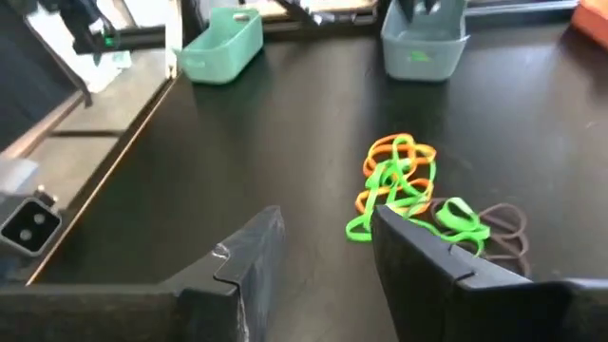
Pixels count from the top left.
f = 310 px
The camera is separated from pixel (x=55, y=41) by 218.8 centimetres.
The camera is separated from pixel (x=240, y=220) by 30.0 centimetres.
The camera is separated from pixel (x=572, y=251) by 23.9 centimetres.
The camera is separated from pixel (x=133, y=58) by 270.0 centimetres.
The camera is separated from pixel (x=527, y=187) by 28.3 centimetres.
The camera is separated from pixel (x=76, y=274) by 28.4 centimetres.
